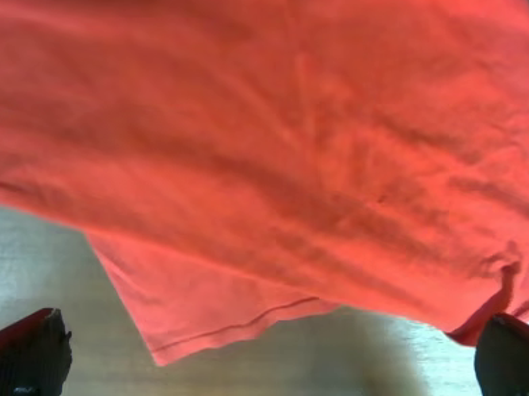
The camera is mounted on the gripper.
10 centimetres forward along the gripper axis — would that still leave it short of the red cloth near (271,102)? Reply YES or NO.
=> YES
